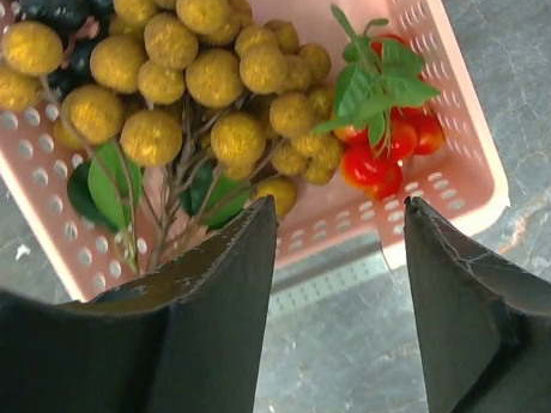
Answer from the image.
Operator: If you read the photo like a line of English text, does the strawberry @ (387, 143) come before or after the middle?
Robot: after
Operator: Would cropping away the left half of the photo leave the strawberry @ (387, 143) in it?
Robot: yes
